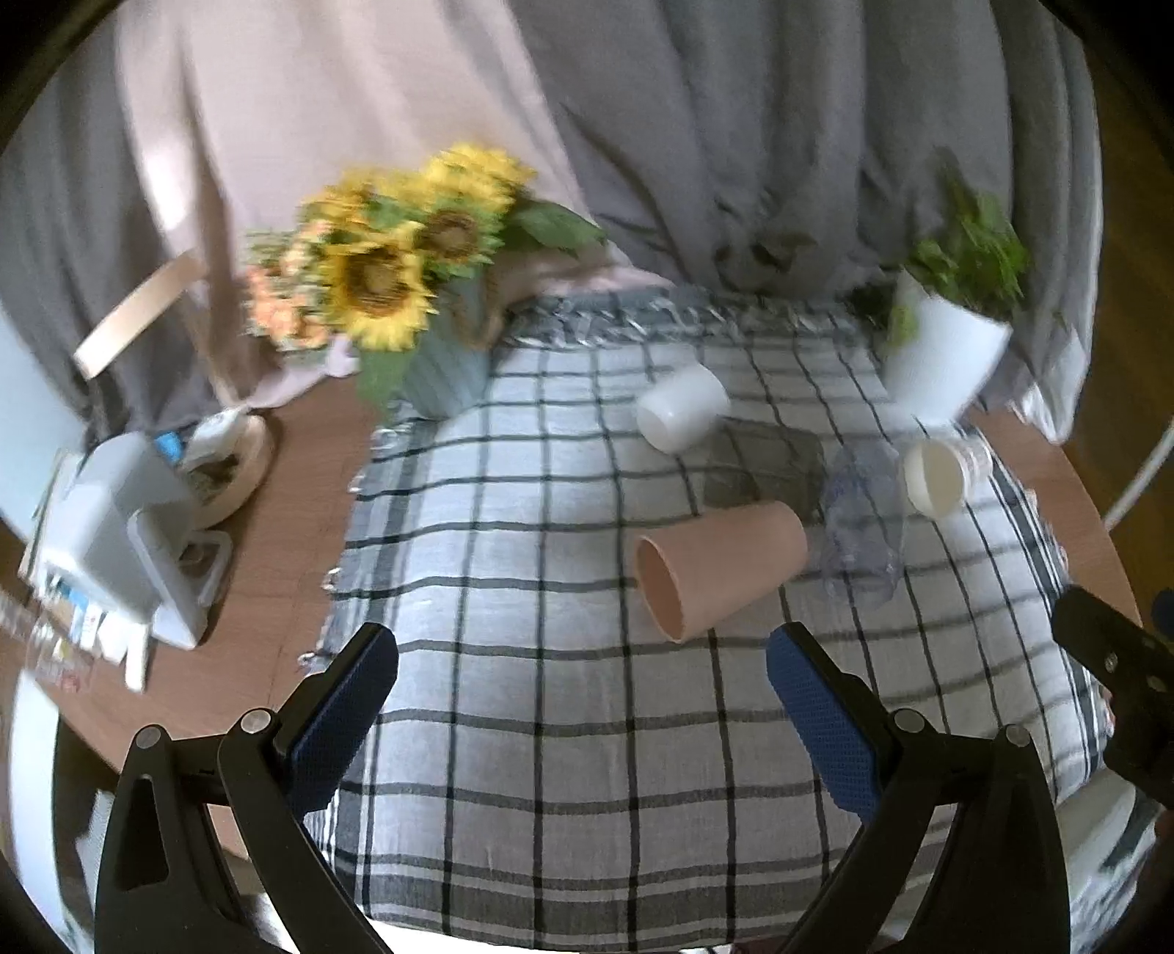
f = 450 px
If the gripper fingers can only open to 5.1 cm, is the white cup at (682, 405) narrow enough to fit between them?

No.

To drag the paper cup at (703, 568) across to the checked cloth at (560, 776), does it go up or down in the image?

Down.

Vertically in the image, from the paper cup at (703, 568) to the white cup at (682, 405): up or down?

Up.

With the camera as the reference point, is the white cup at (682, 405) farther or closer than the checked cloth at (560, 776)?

Farther.

